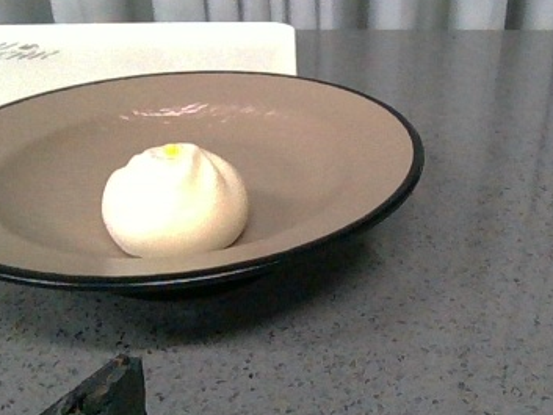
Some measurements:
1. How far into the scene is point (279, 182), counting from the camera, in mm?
321 mm.
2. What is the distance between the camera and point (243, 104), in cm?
37.1 cm.
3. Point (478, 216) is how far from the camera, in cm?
31.7 cm.
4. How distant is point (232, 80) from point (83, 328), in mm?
183 mm.
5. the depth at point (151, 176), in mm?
248 mm.
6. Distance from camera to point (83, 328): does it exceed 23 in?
No.
